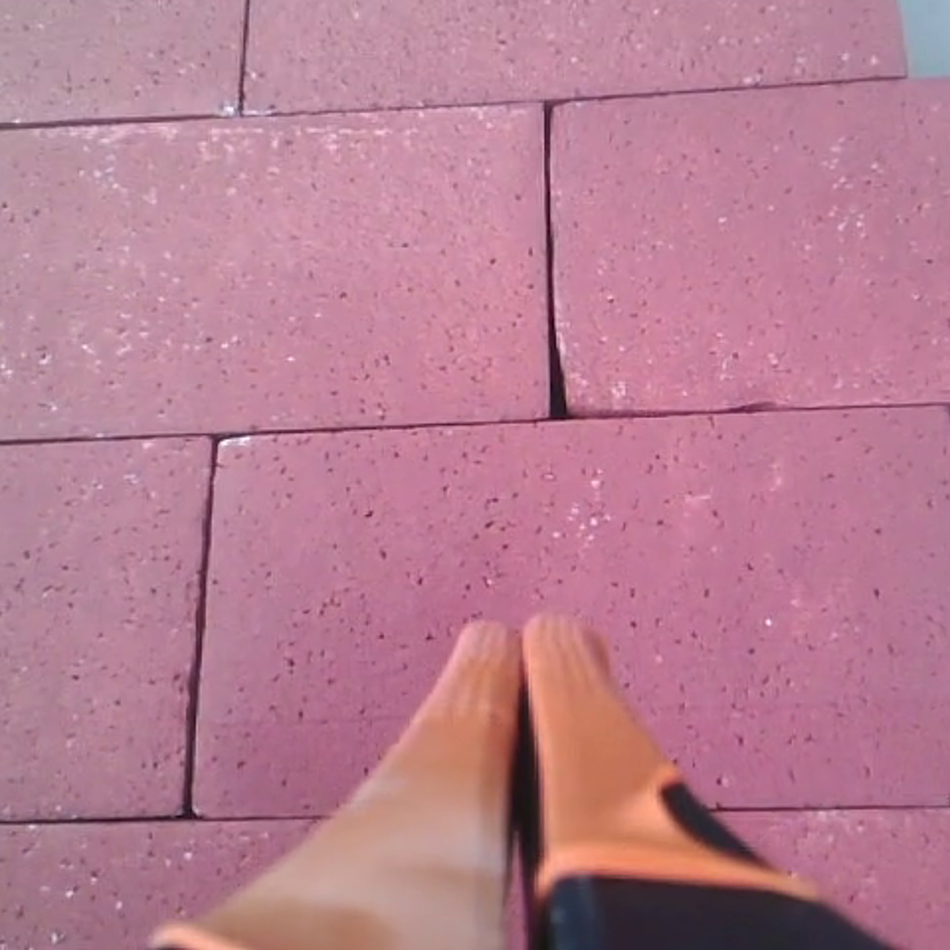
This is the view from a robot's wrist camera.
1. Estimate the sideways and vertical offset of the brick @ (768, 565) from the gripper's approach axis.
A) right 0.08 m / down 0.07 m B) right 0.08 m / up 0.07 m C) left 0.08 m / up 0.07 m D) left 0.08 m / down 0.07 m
A
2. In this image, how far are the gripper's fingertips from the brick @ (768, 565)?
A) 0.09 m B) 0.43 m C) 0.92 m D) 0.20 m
D
